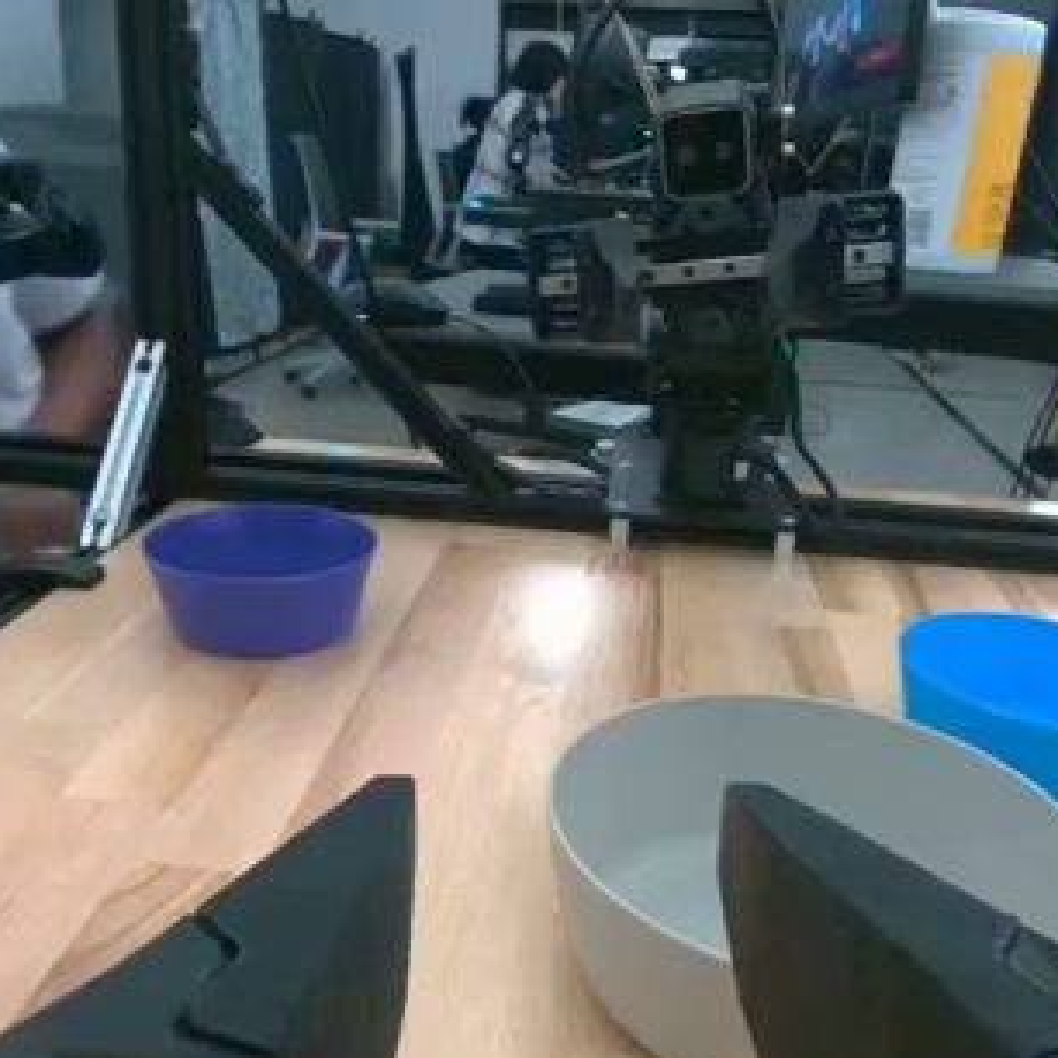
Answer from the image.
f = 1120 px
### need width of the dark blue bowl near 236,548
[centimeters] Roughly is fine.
Approximately 10 centimeters.

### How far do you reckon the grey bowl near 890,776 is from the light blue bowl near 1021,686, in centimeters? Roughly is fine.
About 16 centimeters, straight-line.

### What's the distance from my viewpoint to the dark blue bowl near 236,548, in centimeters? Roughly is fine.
The camera is 61 centimeters from the dark blue bowl near 236,548.

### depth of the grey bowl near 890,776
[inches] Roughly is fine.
About 15 inches from the camera.

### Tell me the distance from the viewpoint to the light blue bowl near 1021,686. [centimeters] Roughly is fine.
I'd estimate 51 centimeters.

